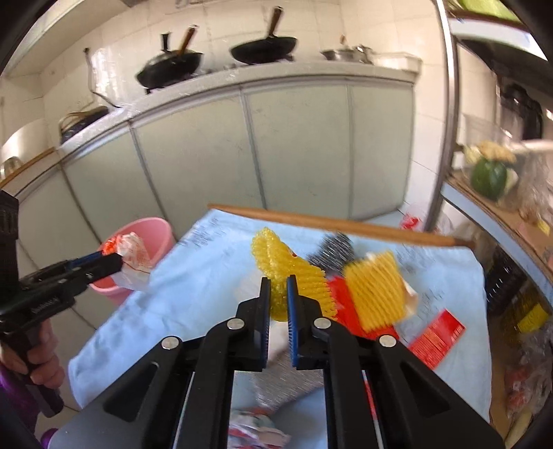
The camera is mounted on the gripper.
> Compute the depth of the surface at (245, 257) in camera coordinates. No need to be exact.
32 cm
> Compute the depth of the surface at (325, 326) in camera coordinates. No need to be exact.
7 cm
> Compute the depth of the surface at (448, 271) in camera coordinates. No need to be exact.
21 cm
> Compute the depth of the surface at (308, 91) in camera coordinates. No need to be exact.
63 cm
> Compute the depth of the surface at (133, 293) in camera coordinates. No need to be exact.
27 cm
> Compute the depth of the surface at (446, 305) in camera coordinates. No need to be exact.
19 cm
